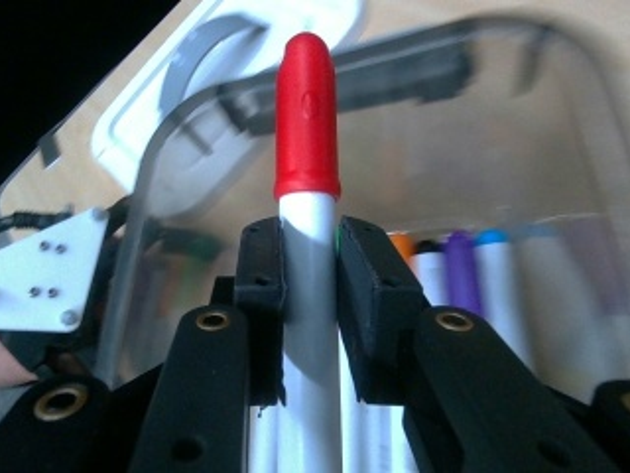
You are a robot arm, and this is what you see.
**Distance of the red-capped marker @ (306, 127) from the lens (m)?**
0.11 meters

